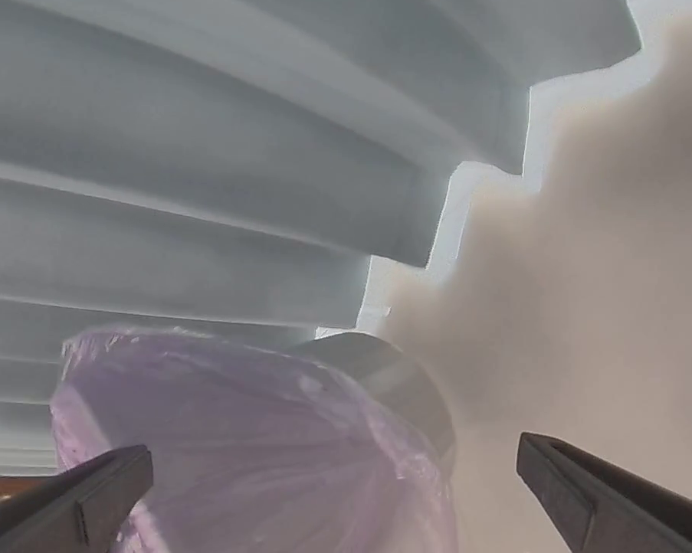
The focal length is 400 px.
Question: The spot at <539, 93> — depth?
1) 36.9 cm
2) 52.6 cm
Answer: 2

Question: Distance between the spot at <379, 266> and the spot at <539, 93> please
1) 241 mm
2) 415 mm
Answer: 2

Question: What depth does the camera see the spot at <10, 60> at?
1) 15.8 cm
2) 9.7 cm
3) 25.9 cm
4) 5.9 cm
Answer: 3

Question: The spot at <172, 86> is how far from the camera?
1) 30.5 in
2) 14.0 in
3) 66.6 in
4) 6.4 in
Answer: 2

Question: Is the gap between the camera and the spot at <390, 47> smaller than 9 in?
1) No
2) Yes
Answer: 1

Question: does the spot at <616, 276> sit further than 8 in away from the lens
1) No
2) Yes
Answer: 2

